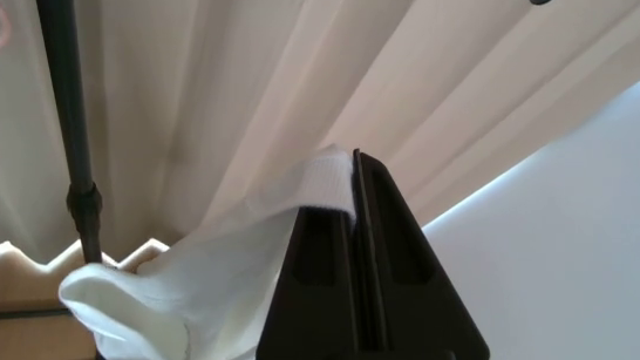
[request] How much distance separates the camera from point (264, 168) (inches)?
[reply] 35.9
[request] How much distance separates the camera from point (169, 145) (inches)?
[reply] 33.0
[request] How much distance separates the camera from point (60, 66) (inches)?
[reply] 10.4
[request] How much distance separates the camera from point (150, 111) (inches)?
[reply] 27.6
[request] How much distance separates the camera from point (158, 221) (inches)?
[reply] 44.0
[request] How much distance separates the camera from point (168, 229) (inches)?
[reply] 44.9
